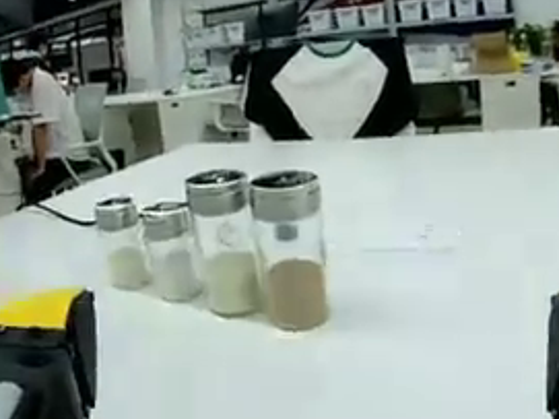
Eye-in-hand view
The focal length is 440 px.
Question: How far away from the viewer does point 155,329 sit? [millimetres] A rough figure will do.
Answer: 371 mm.

Question: depth of point 494,83
[millimetres] A rough figure will do.
Answer: 2373 mm.

Question: Give me the depth of point 428,397. [millimetres] A rough figure will do.
Answer: 253 mm.

Question: Point 494,415 — depth? [millimetres] A rough figure will do.
Answer: 221 mm.

Question: Which one is more distant from the lens: point 40,199 or point 149,126?
Answer: Point 149,126.

